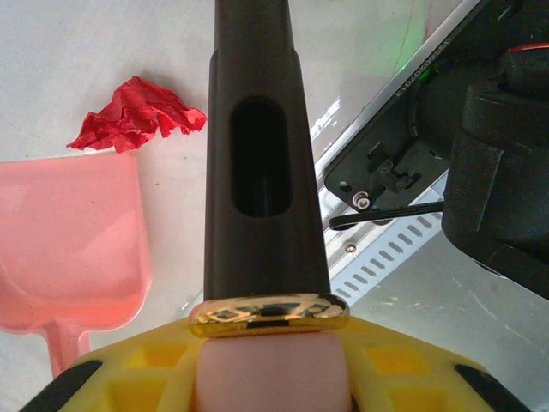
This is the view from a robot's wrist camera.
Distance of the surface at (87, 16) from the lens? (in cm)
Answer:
19.8
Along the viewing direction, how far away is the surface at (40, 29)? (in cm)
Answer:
20.1
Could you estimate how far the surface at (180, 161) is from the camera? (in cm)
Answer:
24.6
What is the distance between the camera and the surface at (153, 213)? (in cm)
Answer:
26.7
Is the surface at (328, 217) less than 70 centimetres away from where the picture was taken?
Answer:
Yes.
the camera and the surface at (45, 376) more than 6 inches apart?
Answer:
Yes.
